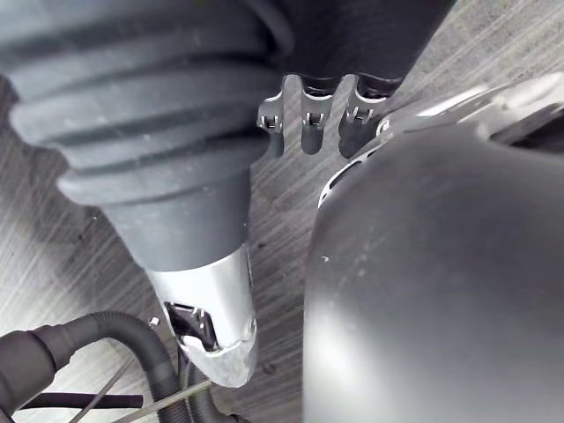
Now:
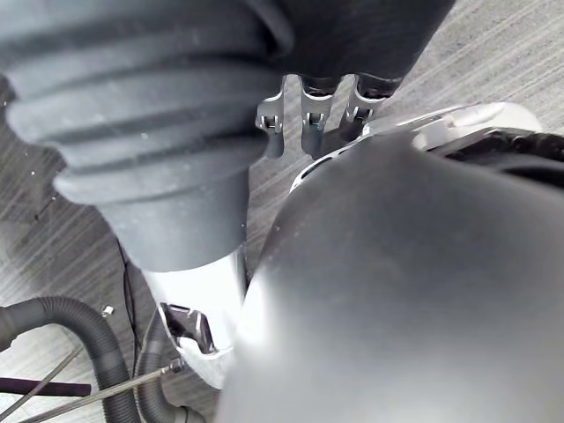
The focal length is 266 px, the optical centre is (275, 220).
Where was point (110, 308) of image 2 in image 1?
[156, 319]
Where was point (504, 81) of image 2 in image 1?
[546, 53]
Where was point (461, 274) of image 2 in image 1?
out of view
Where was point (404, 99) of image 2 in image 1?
[438, 83]
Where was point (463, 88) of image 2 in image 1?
[502, 64]
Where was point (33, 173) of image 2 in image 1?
hidden
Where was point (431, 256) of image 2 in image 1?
out of view
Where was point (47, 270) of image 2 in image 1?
[93, 287]
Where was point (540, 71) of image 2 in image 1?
out of view
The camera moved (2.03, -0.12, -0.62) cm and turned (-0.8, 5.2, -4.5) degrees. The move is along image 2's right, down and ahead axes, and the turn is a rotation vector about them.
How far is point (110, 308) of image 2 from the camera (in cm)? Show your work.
Same point in image 1: (156, 319)
Lens distortion: small
Without the rotation = (156, 319) rotated by (0.8, -5.2, 4.5) degrees = (119, 308)
Parallax in x = 119 - 110 = 9 px, too small to triangulate
Depth ≈ 86.5 cm
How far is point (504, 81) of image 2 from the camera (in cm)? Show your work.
Same point in image 1: (546, 53)
Lens distortion: too large to triangulate
Depth ≈ 45.2 cm
